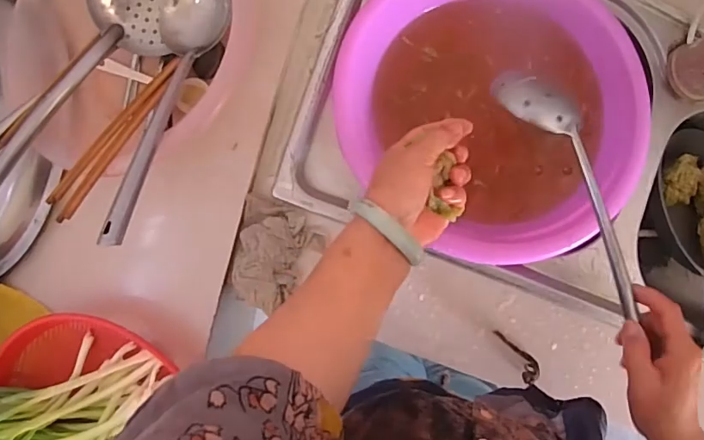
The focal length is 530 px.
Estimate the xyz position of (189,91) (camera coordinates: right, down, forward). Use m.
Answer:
(-0.177, -0.143, 0.553)

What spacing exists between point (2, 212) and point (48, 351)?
0.19 m

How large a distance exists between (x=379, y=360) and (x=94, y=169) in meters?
0.48

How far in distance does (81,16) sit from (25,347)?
0.42 metres

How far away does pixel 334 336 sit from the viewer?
0.37 m

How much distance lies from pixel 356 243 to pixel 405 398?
126mm

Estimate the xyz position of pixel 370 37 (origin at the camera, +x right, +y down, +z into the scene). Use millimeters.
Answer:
(21, -200, 557)

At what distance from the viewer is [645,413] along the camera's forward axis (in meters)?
0.35

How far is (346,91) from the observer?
56.0 cm

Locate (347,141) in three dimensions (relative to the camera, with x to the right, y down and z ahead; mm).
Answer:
(-5, -84, 564)

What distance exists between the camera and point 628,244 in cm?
53.6

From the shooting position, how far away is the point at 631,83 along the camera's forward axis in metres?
0.52

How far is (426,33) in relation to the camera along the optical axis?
59.5 cm

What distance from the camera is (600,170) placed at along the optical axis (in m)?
0.55

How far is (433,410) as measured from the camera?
1.228 feet

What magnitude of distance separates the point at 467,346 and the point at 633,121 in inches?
12.32

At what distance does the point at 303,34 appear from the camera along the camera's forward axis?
0.56m
